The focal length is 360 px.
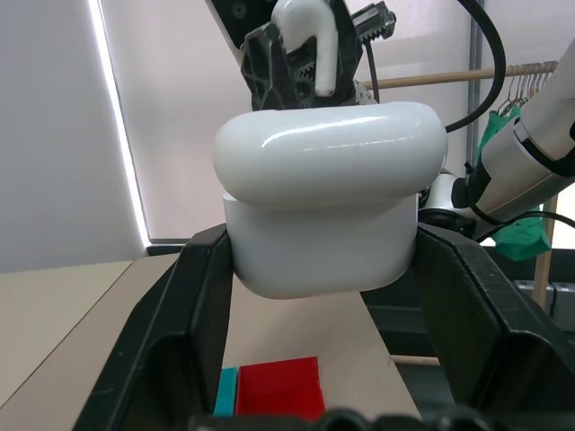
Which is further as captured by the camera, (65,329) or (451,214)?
(65,329)

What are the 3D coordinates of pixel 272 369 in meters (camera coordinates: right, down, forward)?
(-0.014, 0.135, 0.309)

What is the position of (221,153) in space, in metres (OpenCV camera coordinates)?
(-0.014, -0.013, 0.076)

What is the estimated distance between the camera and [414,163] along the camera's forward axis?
7.4cm

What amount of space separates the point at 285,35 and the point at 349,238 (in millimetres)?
88

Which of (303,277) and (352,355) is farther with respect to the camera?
(352,355)

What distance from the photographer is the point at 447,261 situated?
3.01 inches

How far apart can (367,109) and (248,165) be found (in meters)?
0.028

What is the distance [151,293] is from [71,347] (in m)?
0.441

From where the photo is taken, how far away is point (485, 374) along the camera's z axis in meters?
0.063

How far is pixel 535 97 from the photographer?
261mm

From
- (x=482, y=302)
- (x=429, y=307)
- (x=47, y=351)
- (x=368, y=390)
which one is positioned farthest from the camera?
(x=47, y=351)

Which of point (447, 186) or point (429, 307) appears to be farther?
point (447, 186)

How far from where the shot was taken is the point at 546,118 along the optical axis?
247 millimetres

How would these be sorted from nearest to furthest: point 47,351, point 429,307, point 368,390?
point 429,307
point 368,390
point 47,351

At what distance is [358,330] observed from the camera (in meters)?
0.390

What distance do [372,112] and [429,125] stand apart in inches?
0.48

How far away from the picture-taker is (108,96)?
1118 millimetres

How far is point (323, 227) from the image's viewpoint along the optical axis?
0.293ft

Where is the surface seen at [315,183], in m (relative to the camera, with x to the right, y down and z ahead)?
(0.006, -0.007, 0.075)

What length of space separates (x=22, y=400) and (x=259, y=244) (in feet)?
1.281

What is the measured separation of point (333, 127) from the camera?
7.4 cm

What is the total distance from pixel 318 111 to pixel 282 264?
3.9 cm
